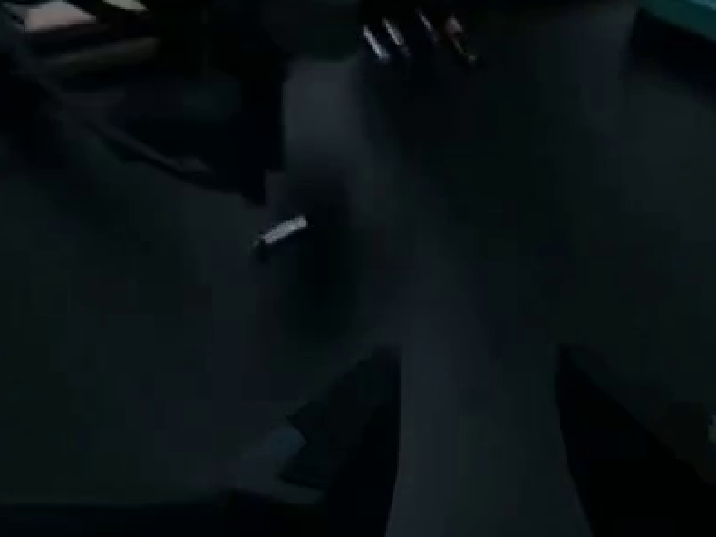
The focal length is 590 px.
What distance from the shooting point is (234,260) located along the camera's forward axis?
0.421 m

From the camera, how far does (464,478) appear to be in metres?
0.319

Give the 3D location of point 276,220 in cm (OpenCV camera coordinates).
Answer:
(-5.7, -3.5, 43.3)

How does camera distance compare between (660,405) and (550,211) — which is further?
(550,211)

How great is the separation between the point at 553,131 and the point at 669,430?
402 mm

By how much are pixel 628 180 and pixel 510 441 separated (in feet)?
0.676

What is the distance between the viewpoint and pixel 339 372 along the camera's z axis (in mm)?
364

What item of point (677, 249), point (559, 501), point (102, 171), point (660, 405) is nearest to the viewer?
point (660, 405)

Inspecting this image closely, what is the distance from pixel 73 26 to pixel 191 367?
14.94 inches

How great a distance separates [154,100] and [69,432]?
8.56 inches

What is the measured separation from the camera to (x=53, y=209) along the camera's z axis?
0.477 meters

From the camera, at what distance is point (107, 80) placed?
1.794 feet

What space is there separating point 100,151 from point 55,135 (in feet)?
0.173

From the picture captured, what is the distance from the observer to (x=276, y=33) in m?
0.315

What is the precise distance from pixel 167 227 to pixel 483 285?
235mm

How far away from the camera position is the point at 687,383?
32.0cm

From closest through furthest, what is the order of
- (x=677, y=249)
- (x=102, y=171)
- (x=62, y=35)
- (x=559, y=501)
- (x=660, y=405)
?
(x=660, y=405), (x=559, y=501), (x=677, y=249), (x=102, y=171), (x=62, y=35)

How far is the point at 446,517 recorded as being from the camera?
1.018 ft

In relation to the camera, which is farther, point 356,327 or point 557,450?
point 356,327

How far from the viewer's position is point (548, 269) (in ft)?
1.227

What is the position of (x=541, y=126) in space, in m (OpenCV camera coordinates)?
(0.141, -0.109, 0.438)

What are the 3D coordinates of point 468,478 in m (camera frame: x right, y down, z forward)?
(0.061, 0.115, 0.318)
